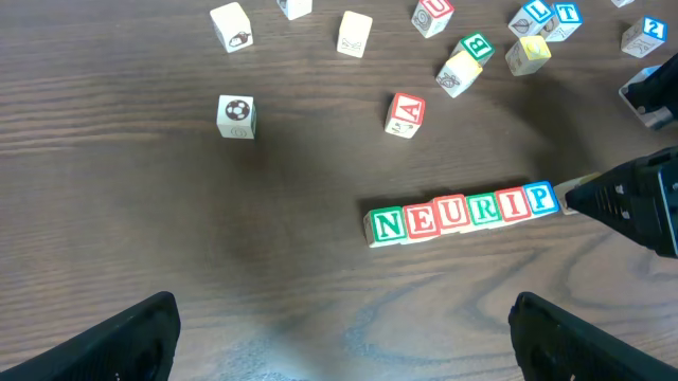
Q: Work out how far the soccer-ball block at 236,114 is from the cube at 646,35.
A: 47.8 cm
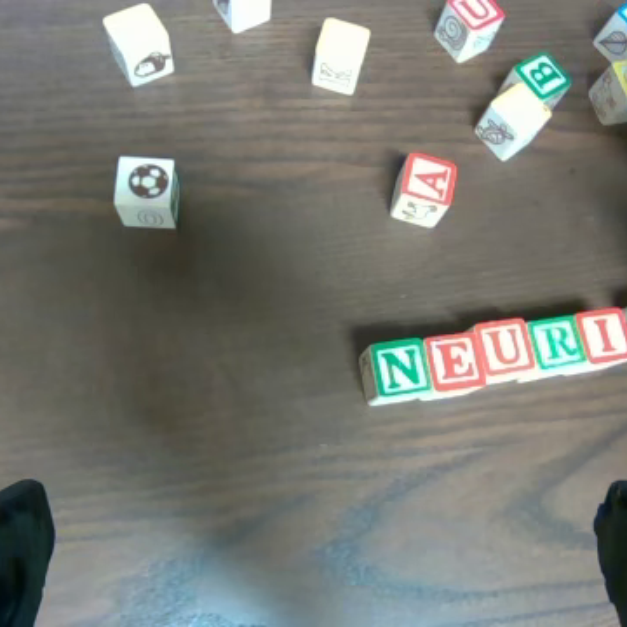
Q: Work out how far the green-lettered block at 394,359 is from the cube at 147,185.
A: 16.4 cm
